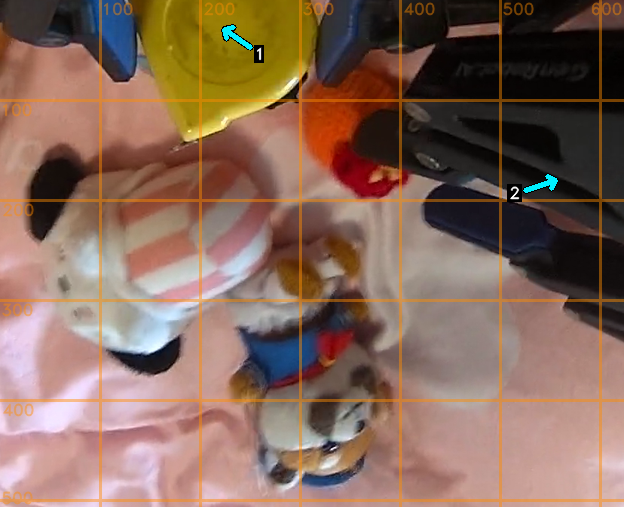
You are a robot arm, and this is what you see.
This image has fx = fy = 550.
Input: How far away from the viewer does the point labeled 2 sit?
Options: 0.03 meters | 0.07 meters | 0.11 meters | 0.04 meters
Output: 0.11 meters
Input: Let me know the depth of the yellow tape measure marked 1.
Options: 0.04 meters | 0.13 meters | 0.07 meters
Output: 0.13 meters
